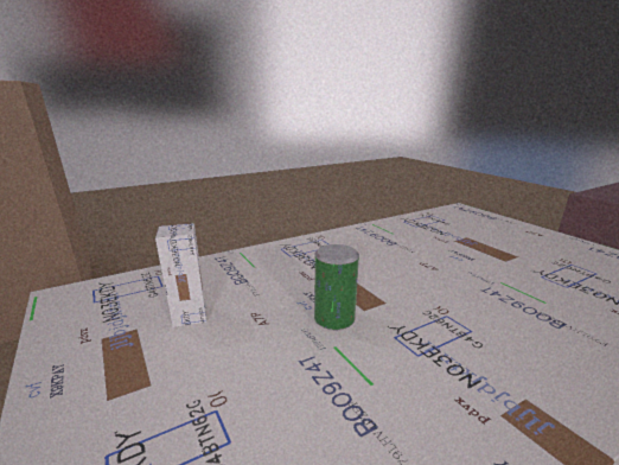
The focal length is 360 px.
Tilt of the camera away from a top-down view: 69 degrees
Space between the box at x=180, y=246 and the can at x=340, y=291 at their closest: 17.4 centimeters
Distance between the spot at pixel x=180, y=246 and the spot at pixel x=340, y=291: 24.0 centimeters
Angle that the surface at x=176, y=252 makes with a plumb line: 0 degrees
